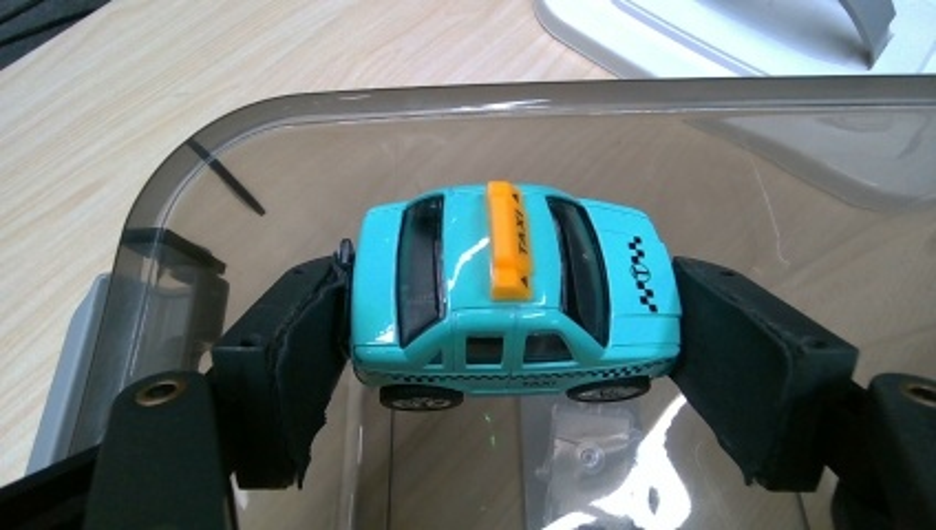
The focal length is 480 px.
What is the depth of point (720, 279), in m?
0.09
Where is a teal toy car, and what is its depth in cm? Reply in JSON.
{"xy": [515, 299], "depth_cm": 8.0}
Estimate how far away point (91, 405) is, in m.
0.08
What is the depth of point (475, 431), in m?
0.21
